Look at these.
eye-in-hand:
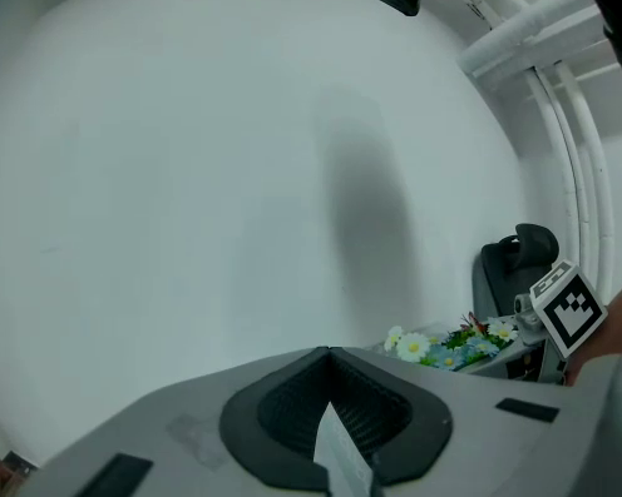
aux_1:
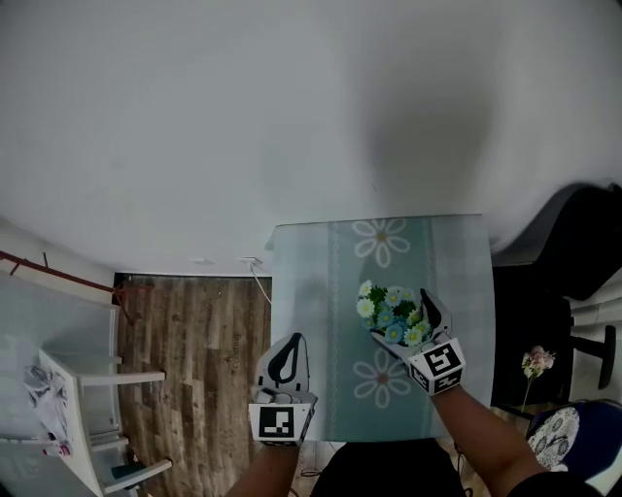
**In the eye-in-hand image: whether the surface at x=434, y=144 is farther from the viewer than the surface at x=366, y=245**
yes

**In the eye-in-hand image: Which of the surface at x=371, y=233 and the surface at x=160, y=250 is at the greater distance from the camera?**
the surface at x=371, y=233

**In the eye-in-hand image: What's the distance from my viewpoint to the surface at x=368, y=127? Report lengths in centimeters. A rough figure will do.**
approximately 43 centimetres

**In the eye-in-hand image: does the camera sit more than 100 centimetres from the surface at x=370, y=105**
no

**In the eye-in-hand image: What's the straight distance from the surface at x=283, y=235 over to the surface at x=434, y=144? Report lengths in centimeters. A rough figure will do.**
approximately 55 centimetres

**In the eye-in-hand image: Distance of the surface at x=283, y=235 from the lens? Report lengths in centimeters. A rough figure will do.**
approximately 37 centimetres

